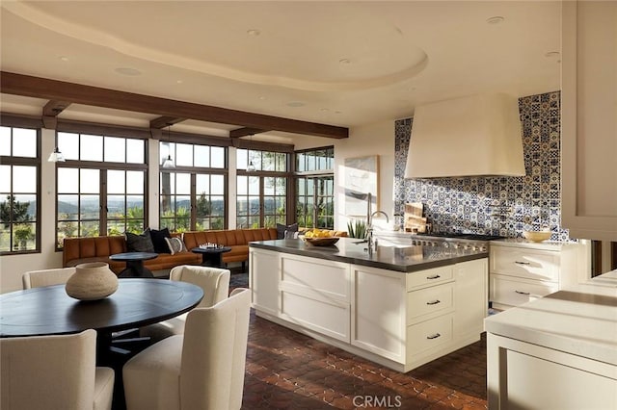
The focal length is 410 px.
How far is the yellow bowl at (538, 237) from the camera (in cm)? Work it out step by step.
Edges: (522, 235), (550, 236)
Actual span ≈ 32.9 cm
Apparent span = √((550 − 522)² + (236 − 235)²) = 28 px
Distance = focal length × actual span / apparent span = 410 × 32.9 / 28 = 481.8 cm
